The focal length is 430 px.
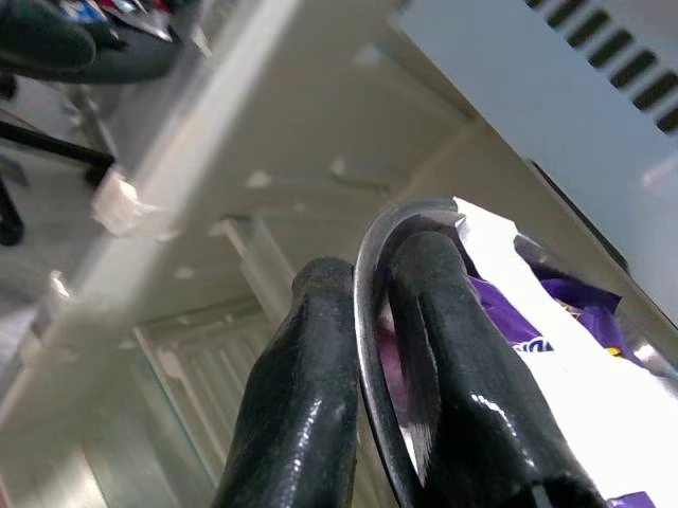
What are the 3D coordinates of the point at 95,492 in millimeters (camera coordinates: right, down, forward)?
(-273, 278, 482)

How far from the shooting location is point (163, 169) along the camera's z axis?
0.829ft

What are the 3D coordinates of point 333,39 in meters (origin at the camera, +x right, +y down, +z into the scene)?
(-0.002, -0.120, 0.245)

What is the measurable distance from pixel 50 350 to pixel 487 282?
36.9 centimetres

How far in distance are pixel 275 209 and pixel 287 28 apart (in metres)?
0.17

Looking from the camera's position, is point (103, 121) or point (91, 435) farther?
point (103, 121)

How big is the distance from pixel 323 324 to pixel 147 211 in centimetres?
24.2

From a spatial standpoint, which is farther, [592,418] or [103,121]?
[103,121]

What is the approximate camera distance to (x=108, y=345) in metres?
0.40

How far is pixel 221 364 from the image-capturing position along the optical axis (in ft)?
1.43

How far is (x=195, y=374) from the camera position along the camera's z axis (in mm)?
411

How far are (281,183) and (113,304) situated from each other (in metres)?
0.17

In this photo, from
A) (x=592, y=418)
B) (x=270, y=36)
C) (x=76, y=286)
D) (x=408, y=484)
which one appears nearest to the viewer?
(x=408, y=484)

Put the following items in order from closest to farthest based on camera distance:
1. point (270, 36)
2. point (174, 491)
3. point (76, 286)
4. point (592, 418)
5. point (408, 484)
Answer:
1. point (408, 484)
2. point (592, 418)
3. point (270, 36)
4. point (76, 286)
5. point (174, 491)

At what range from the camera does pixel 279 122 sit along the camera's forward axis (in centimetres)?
27.9

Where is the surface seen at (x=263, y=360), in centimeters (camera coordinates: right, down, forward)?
(-1.1, 1.7, 6.6)

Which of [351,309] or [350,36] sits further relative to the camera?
[350,36]

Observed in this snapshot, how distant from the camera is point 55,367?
0.38 metres

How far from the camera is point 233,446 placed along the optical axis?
0.193 feet

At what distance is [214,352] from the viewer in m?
0.44

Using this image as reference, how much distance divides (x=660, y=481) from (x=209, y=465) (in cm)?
35.7

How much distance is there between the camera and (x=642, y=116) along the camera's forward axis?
17.2 centimetres

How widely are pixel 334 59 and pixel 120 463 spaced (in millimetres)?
453
